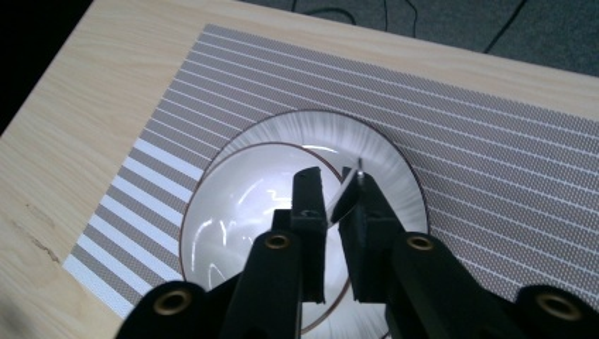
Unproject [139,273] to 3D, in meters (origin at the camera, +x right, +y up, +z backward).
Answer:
(-0.148, -0.096, -0.282)

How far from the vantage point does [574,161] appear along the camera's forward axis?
0.687ft

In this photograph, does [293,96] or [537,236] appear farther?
[293,96]

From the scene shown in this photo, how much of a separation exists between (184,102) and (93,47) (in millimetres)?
186

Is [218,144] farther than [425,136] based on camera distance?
Yes

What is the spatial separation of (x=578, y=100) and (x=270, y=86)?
24.5 centimetres

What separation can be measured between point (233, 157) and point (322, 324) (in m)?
0.13

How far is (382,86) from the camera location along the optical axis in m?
0.27

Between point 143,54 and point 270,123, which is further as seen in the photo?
point 143,54

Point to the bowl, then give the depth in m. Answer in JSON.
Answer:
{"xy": [240, 212], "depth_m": 0.216}

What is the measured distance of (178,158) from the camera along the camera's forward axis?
0.31 meters

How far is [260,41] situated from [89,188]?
24.2 centimetres

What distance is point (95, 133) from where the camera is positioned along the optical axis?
352mm

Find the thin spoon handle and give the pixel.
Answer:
[346,189]

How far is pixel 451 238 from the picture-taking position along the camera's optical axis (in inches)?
8.54

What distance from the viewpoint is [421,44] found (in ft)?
0.88

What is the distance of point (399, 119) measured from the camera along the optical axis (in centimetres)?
25.3

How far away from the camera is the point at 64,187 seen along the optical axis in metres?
0.34

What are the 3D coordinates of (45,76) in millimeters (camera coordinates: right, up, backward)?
(-340, 124, -409)
